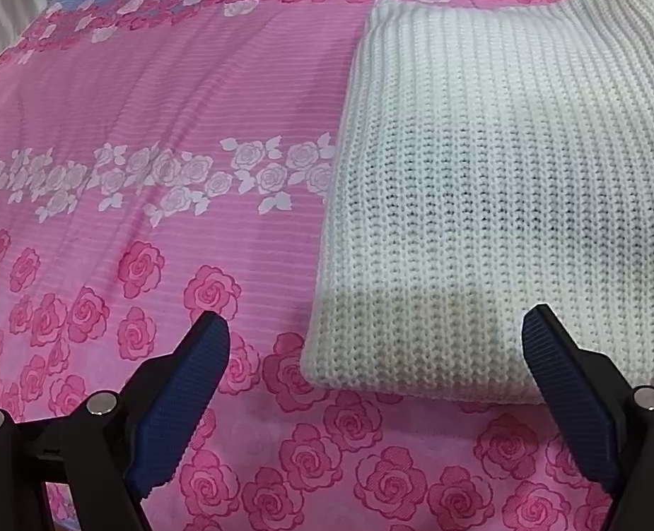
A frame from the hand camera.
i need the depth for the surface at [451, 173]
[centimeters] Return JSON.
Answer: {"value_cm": 19.4}
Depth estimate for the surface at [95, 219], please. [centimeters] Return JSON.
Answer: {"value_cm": 28.9}
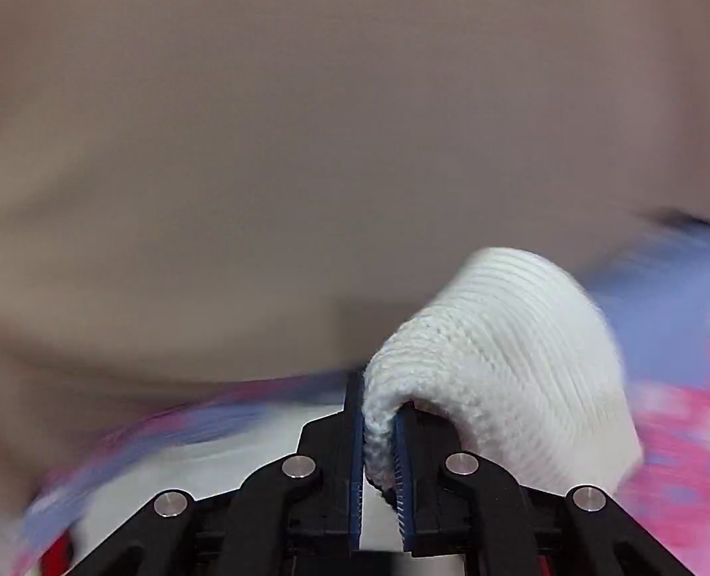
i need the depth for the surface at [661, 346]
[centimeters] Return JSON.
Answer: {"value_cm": 21.8}
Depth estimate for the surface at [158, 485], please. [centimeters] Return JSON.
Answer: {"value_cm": 38.2}
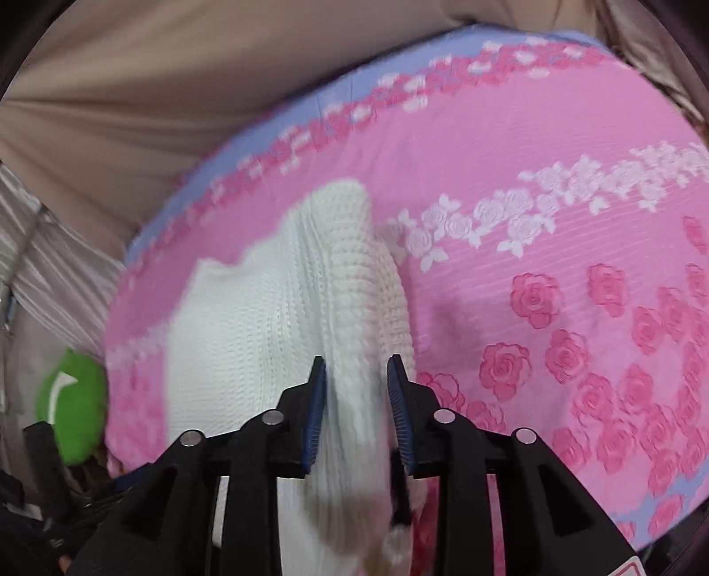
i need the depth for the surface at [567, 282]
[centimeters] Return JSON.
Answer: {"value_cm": 14.3}
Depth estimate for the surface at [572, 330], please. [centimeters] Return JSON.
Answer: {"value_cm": 13.2}
